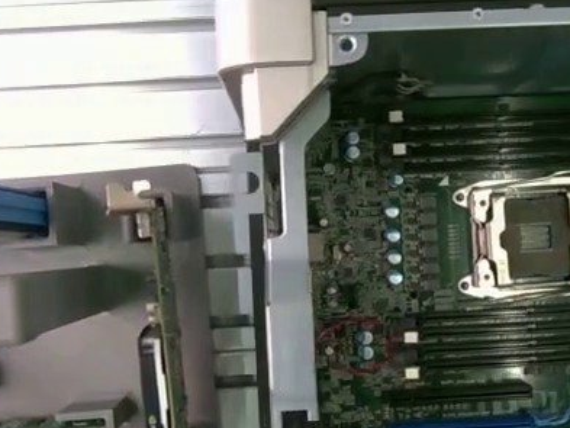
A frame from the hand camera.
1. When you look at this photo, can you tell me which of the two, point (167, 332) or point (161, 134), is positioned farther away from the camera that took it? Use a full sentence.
Ranking point (167, 332) and point (161, 134) by depth, the farther comes out as point (161, 134).
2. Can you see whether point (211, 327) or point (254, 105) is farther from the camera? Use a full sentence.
When point (211, 327) and point (254, 105) are compared by camera distance, the farther is point (211, 327).
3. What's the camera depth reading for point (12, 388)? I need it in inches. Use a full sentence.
The distance from the camera to point (12, 388) comes out to 14.6 in.
